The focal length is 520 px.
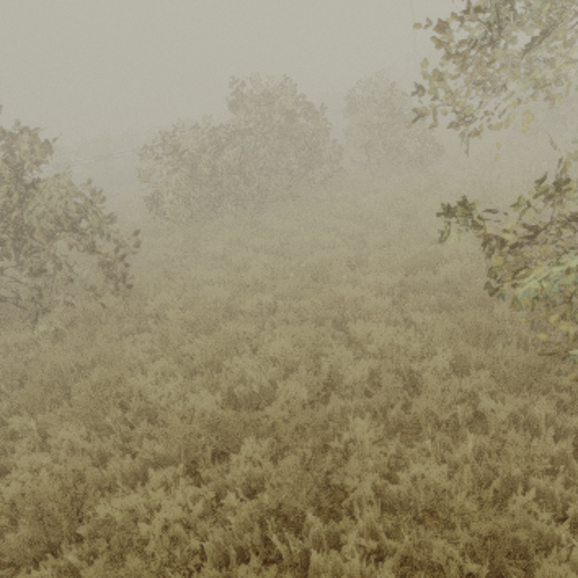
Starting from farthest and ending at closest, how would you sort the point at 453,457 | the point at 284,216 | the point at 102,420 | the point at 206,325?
the point at 284,216 > the point at 206,325 > the point at 102,420 > the point at 453,457

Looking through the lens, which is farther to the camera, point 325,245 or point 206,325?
point 325,245

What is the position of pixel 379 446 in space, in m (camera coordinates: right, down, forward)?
(1.02, 1.77, 5.63)

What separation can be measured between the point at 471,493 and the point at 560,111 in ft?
58.5

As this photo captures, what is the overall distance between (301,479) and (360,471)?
1.89ft

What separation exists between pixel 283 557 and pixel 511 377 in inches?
126

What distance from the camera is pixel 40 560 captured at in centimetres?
493

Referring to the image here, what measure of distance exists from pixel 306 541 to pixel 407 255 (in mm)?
6658

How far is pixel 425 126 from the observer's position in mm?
17155

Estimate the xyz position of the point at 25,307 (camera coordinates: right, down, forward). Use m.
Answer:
(-4.90, 0.40, 10.19)

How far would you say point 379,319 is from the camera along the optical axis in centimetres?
758

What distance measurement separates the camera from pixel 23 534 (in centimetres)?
488

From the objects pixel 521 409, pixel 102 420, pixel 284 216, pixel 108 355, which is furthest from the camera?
pixel 284 216

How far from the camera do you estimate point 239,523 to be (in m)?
4.55

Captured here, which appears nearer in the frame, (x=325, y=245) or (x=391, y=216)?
(x=325, y=245)

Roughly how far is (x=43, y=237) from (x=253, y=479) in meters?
7.27

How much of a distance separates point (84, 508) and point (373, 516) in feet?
9.48

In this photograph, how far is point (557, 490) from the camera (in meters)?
4.27

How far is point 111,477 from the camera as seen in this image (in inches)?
219

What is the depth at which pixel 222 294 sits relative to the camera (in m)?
9.12

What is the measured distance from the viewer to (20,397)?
7.17 m

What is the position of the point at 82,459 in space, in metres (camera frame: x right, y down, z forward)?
(-2.31, 1.94, 5.92)

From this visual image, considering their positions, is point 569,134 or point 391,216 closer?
point 391,216
